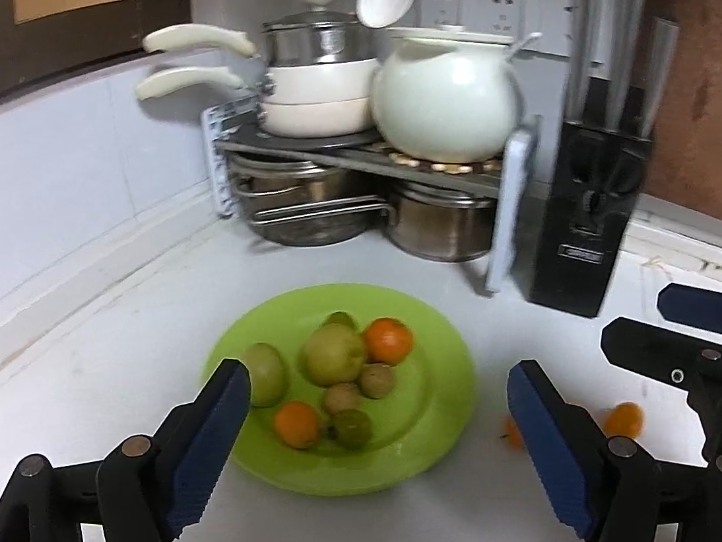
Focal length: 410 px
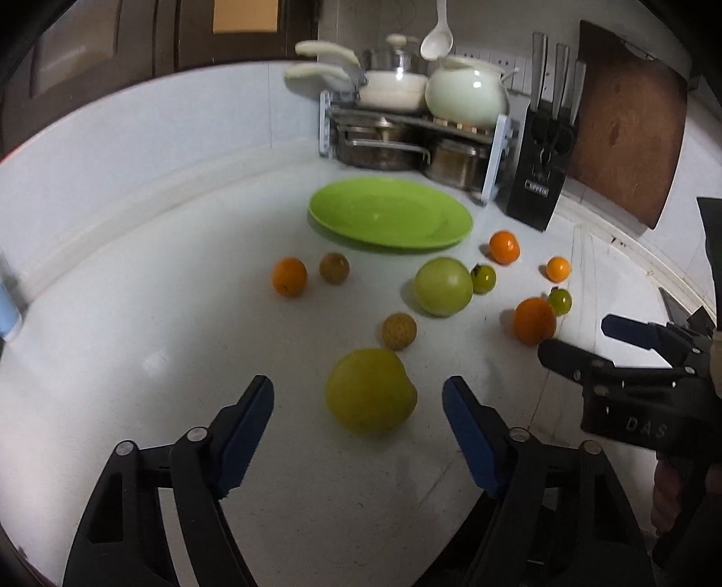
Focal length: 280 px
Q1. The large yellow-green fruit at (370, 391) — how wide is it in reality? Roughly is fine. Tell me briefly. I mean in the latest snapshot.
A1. roughly 0.05 m

